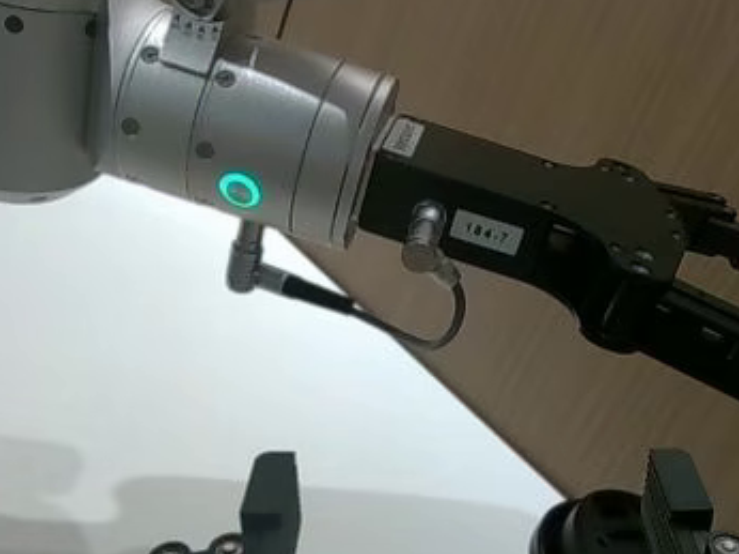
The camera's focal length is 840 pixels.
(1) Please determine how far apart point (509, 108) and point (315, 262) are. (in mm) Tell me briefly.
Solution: The real-world distance between point (509, 108) and point (315, 262) is approximately 226 millimeters.
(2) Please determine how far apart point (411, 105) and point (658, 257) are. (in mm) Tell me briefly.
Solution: The real-world distance between point (411, 105) and point (658, 257) is approximately 398 millimeters.
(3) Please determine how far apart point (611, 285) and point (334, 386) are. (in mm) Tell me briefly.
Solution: The real-world distance between point (611, 285) and point (334, 386) is approximately 356 millimeters.
